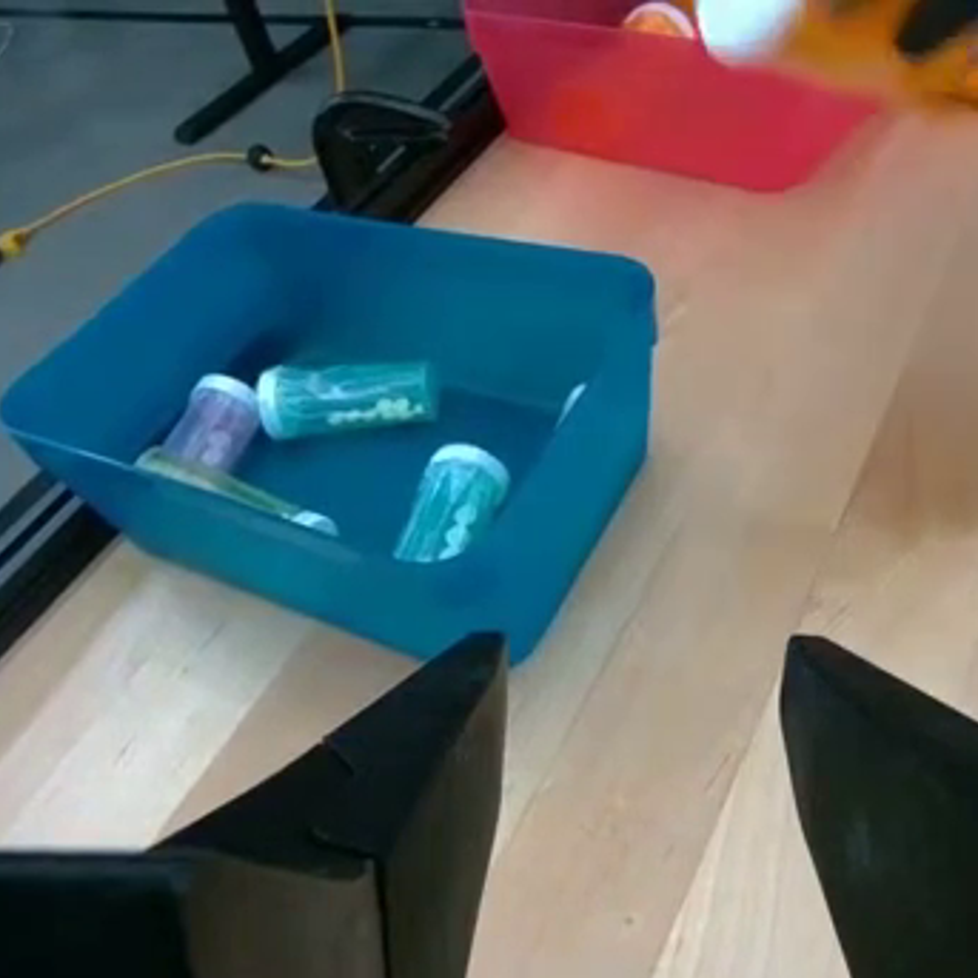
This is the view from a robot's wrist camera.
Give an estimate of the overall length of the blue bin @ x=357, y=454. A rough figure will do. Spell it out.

Twenty centimetres.

